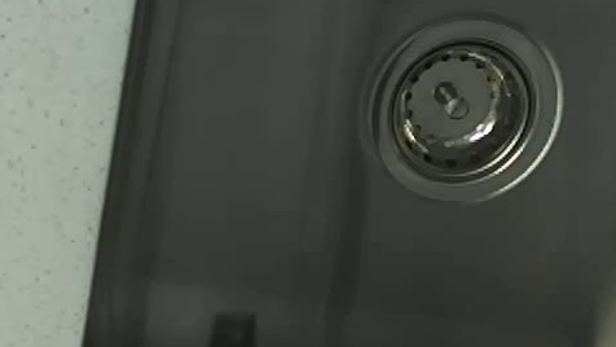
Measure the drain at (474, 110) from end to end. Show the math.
Physical size ≈ 11.1 cm
Edges: (373, 110), (559, 110)
Size in pixels = 559 - 373 = 186 px
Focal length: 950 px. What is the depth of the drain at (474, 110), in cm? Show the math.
Distance = focal length × physical size / size in pixels = 950 × 11.1 / 186 = 56.7 cm
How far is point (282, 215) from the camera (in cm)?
56.4
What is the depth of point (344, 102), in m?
0.54
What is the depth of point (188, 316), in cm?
57.6
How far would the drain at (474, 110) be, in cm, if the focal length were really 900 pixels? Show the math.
Distance = focal length × physical size / size in pixels = 900 × 11.1 / 186 = 53.7 cm
